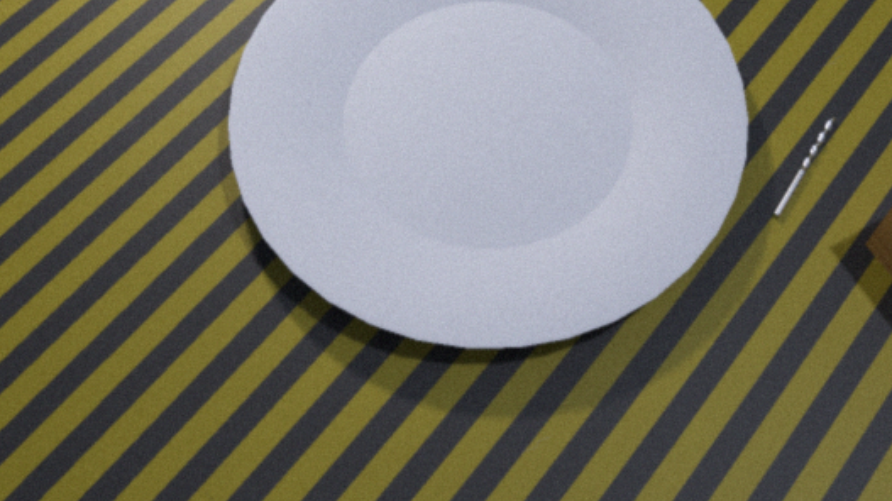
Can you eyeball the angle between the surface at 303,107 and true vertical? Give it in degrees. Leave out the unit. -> 74
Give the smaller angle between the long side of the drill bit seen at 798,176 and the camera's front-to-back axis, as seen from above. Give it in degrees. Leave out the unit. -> 37
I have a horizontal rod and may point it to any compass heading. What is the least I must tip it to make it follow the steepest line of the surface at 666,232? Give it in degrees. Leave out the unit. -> 13
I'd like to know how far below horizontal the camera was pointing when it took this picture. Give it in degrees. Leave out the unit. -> 65
